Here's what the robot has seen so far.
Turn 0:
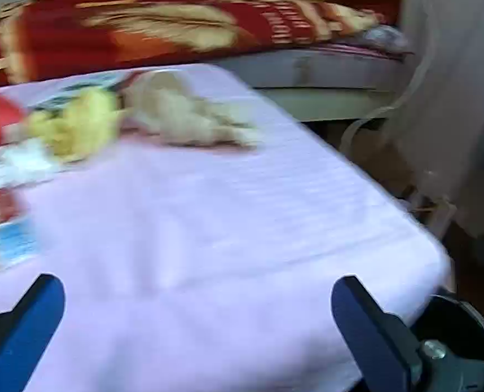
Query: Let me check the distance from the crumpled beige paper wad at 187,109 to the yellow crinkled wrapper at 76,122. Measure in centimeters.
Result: Approximately 10.7 centimeters.
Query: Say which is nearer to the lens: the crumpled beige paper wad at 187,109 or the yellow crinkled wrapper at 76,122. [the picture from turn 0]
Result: The yellow crinkled wrapper, by the look of it.
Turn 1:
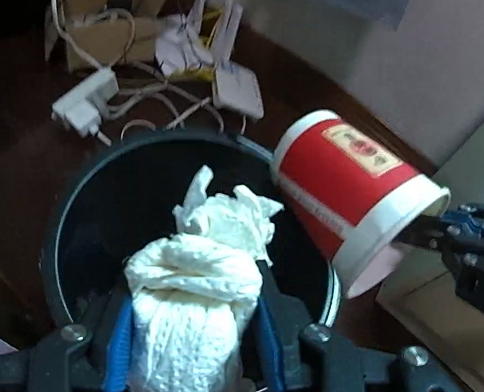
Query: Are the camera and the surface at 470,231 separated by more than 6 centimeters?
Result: Yes.
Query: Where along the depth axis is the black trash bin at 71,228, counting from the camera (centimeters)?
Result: I'd estimate 24.5 centimeters.
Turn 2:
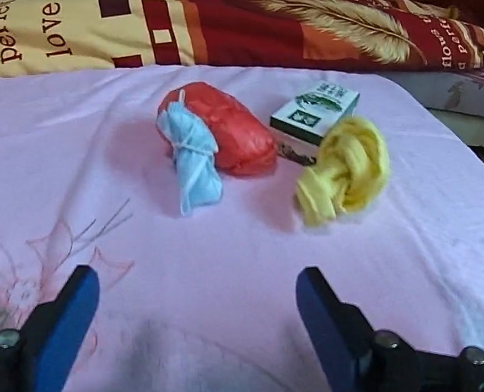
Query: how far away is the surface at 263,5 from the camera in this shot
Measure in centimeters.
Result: About 50.5 centimeters.
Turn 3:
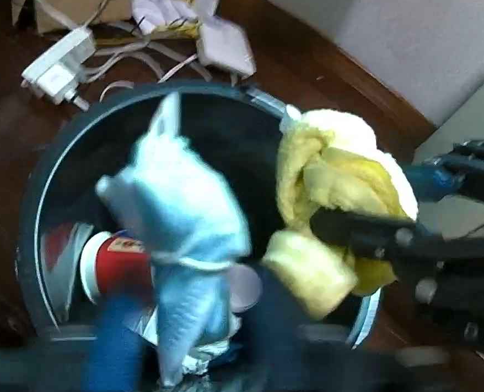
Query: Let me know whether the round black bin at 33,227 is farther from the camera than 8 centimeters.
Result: Yes.
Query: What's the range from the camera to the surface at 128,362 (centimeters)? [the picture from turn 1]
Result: 8.2 centimeters from the camera.
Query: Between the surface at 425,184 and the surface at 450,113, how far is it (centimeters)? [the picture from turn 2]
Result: 56.1 centimeters or so.
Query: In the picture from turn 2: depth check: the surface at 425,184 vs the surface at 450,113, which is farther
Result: It's the surface at 450,113.
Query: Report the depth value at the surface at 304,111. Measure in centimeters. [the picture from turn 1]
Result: The camera is 77.2 centimeters from the surface at 304,111.
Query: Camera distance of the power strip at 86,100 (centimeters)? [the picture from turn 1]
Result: Estimated at 53.2 centimeters.
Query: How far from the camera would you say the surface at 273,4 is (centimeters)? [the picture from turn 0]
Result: Roughly 72.1 centimeters from the viewpoint.
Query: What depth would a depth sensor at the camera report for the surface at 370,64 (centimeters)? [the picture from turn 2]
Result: It's about 54.0 centimeters away.
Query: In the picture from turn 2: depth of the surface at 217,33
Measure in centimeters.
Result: Somewhere near 47.1 centimeters.
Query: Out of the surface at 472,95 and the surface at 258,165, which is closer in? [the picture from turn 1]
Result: The surface at 258,165 is the nearer one.
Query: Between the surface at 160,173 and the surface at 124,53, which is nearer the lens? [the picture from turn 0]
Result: It's the surface at 160,173.
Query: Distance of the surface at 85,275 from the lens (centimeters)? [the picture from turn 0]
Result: Estimated at 18.6 centimeters.
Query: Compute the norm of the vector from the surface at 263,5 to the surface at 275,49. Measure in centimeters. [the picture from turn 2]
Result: Around 9.3 centimeters, point to point.
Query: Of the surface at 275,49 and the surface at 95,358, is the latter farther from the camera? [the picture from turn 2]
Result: No.
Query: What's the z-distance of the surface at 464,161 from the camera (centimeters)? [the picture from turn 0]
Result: That's 87.8 centimeters.
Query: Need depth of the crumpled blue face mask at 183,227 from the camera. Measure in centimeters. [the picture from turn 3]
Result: The crumpled blue face mask at 183,227 sits about 8.4 centimeters away.
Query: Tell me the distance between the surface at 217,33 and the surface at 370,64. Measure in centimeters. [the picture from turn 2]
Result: It's about 27.6 centimeters.
